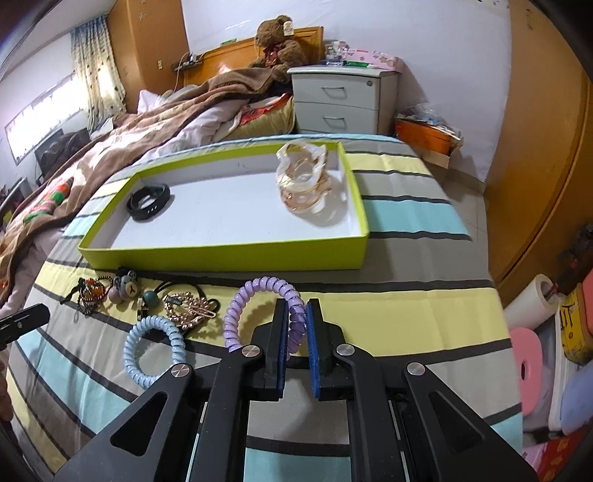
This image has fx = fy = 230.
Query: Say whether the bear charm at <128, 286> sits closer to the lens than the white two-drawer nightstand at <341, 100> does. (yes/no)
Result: Yes
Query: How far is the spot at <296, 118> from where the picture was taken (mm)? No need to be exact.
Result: Approx. 941 mm
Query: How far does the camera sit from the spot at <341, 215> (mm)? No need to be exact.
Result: Approx. 197 mm
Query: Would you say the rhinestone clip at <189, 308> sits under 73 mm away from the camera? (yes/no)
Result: No
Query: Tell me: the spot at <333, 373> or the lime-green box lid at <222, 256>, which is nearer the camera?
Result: The spot at <333, 373>
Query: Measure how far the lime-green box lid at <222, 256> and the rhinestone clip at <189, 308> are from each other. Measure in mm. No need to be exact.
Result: Approx. 45 mm
